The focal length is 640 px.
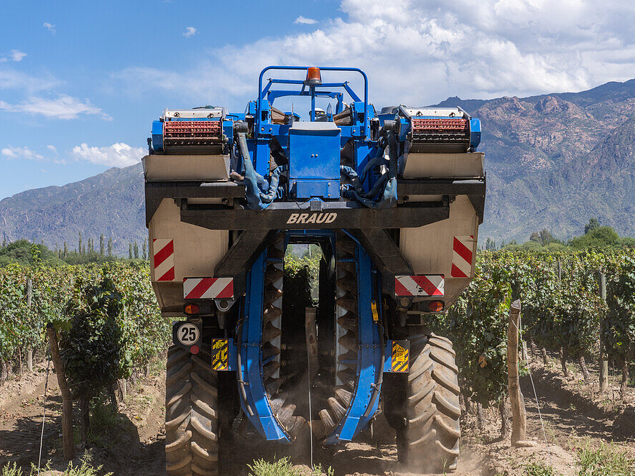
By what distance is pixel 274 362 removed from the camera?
659 cm

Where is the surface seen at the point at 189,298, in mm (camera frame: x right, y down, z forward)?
(-1263, 597, 6283)

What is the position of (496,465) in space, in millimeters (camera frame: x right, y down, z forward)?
(2000, 2552, 7187)

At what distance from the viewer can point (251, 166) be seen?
5905 mm

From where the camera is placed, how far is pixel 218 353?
6.55 meters

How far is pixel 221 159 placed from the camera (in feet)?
18.9

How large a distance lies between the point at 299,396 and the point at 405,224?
2.38m

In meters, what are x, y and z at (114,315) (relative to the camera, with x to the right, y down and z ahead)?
(-3.54, 1.35, 11.02)

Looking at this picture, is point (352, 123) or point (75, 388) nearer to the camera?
point (352, 123)

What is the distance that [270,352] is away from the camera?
21.7 ft

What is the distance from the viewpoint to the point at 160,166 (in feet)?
18.8

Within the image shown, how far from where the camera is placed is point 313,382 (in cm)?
711

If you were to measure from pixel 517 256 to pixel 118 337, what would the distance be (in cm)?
2152

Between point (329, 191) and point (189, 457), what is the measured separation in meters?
3.05

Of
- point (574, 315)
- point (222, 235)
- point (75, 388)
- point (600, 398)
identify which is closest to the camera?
point (222, 235)

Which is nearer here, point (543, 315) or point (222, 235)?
point (222, 235)

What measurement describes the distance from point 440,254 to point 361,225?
95cm

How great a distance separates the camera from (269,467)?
6175 mm

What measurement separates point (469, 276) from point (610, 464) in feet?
7.69

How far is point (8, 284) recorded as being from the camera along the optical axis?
1500 centimetres

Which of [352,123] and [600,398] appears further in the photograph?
[600,398]

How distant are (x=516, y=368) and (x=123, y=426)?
21.1 feet

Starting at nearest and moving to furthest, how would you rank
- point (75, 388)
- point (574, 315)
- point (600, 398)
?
point (75, 388) < point (600, 398) < point (574, 315)
